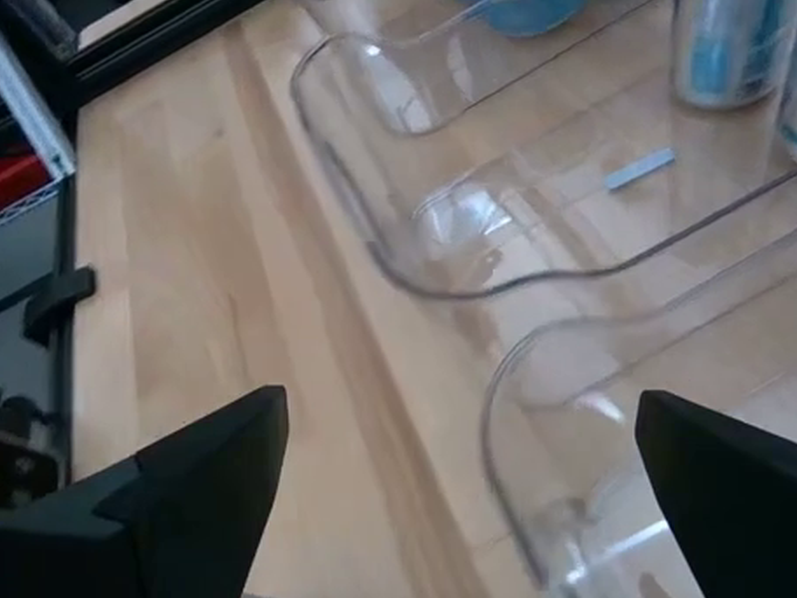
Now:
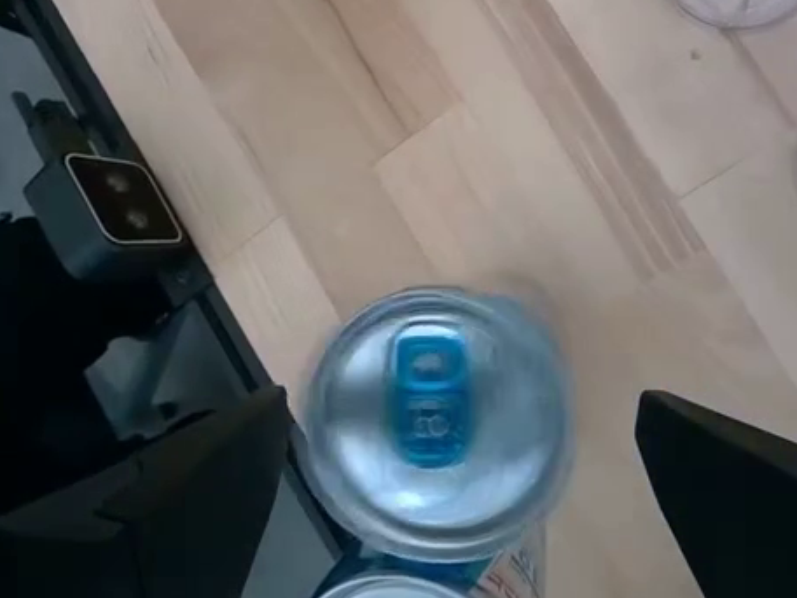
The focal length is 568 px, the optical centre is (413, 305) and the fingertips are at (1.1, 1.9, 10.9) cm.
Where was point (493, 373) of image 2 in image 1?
out of view
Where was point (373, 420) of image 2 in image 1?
out of view
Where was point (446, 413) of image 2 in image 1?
out of view
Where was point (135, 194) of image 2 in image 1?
[31, 476]
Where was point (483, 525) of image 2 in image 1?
out of view
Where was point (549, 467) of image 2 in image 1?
out of view
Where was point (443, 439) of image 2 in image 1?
out of view
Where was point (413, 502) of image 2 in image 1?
out of view
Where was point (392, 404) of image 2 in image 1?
out of view
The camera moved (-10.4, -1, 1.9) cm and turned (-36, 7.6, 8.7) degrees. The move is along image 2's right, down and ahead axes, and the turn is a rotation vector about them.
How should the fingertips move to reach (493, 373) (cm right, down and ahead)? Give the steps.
Same point in image 1: out of view, so can't triangulate
Depth ≈ 12.1 cm
Right of the camera = (x - centre x) × depth / focal length = (493 - 413) × 12.1 / 568 = 1.7 cm
Down from the camera = (y - centre y) × depth / focal length = (373 - 305) × 12.1 / 568 = 1.4 cm
From the fingertips = (right, down, depth) - fingertips = (1.7, 1.4, 12.1) - (1.1, 1.9, 10.9) = (0.6, -0.5, 1.2) cm
Between the fingers? maybe
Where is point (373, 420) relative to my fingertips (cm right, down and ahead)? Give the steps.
Same point in image 1: out of view, so can't triangulate
Depth ≈ 12.6 cm
Right of the camera = (x - centre x) × depth / focal length = (373 - 413) × 12.6 / 568 = -0.9 cm
Down from the camera = (y - centre y) × depth / focal length = (420 - 305) × 12.6 / 568 = 2.6 cm
From the fingertips = (right, down, depth) - fingertips = (-0.9, 2.6, 12.6) - (1.1, 1.9, 10.9) = (-2.0, 0.7, 1.7) cm
Between the fingers? maybe
